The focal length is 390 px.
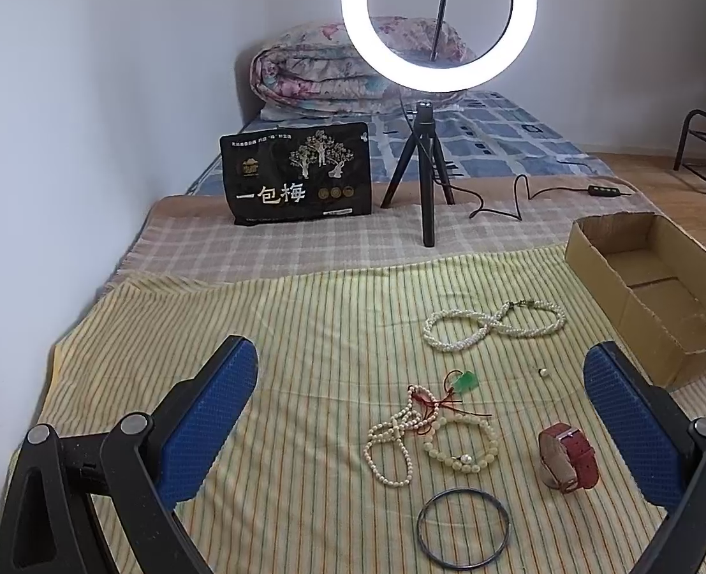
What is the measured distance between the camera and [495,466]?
28.4 centimetres

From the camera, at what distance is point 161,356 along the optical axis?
398 mm

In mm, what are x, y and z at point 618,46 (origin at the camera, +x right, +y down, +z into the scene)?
(1295, -1175, 1349)

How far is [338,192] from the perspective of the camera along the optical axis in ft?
1.986

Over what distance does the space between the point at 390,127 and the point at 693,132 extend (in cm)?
165.0

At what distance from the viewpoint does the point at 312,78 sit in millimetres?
1116

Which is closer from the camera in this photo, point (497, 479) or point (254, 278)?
point (497, 479)

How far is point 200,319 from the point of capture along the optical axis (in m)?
0.444

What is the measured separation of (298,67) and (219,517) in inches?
47.03

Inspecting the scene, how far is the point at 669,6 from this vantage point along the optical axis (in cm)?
112.8

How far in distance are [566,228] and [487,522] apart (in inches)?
18.95

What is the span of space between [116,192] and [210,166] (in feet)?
1.403

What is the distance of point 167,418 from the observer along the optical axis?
78 millimetres

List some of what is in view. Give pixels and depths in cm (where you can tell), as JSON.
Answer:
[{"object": "bead bracelet", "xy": [461, 449]}, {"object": "black snack bag", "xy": [296, 175], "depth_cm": 59.0}, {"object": "black tripod", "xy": [439, 19], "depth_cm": 41.3}, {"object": "yellow striped cloth", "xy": [301, 325], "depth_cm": 43.4}, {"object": "red watch", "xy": [569, 459], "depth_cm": 23.2}, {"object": "twisted pearl necklace", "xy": [493, 322]}]

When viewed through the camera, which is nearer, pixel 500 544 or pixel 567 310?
pixel 500 544

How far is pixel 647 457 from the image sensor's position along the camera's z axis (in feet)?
0.205

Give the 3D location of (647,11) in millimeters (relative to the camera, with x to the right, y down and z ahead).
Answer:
(1450, -1361, 1186)

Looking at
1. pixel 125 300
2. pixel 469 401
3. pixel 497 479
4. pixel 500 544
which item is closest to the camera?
pixel 500 544
